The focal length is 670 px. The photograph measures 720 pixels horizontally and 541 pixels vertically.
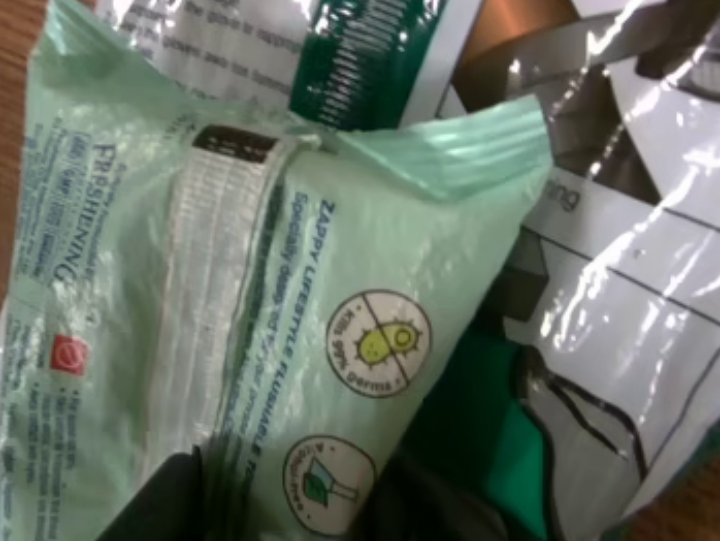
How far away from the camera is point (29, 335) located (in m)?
0.097

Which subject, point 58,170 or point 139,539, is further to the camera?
point 58,170

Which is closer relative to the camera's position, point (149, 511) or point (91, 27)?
point (149, 511)

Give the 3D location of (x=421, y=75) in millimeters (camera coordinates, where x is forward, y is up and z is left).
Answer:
(99, 29, -9)

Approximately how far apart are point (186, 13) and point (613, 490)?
10.1 centimetres

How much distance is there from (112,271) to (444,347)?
1.80 inches

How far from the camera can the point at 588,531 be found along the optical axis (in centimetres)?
8.8

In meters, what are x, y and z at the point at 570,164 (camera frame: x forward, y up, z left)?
(0.088, 0.014, -0.026)

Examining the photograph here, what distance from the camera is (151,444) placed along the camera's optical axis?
93 mm

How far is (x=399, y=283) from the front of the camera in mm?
77

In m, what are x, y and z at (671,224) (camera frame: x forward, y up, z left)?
(0.083, 0.006, -0.036)

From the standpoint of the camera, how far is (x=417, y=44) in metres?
0.099

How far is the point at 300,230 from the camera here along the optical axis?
0.079 meters

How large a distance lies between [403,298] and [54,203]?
0.052 meters

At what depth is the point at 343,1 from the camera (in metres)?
0.103

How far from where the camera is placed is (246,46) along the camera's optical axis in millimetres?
112

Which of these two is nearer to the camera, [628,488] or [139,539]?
[139,539]

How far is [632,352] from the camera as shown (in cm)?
8.5

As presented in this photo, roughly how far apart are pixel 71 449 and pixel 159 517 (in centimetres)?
3.4

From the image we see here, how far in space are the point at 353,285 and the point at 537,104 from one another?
0.032m
